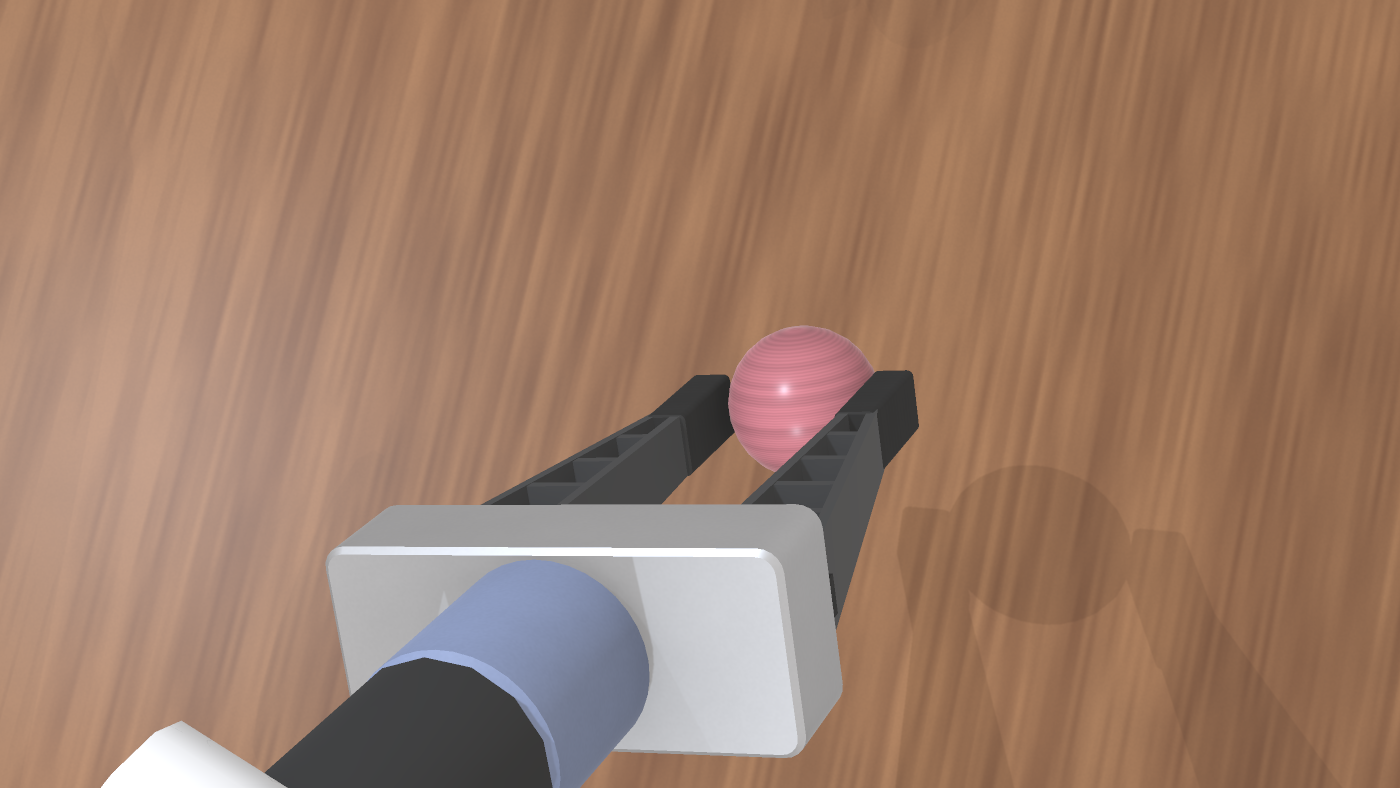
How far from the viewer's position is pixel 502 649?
43.7 centimetres

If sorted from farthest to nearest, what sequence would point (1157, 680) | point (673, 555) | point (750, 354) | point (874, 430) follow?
1. point (1157, 680)
2. point (750, 354)
3. point (874, 430)
4. point (673, 555)

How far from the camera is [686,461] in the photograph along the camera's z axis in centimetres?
59.4

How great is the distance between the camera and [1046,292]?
0.734 m

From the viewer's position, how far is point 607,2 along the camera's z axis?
75.1cm

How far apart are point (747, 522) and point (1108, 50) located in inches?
12.70

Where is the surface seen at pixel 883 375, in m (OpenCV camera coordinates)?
(0.044, -0.004, 0.599)

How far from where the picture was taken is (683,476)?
1.944ft

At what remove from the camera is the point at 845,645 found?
2.348 ft

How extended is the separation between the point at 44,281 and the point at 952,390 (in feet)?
0.882

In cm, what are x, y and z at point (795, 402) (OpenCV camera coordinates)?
(2.3, 0.2, 59.5)

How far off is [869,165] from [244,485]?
0.206 meters

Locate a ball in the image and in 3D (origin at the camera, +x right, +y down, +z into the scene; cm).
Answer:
(792, 390), at (2.2, -0.1, 59.6)

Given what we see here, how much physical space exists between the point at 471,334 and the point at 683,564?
0.282 meters

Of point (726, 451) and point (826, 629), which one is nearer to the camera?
point (826, 629)

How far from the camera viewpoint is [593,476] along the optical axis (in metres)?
0.550

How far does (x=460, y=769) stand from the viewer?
40.7cm

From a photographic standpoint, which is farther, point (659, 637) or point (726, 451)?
point (726, 451)
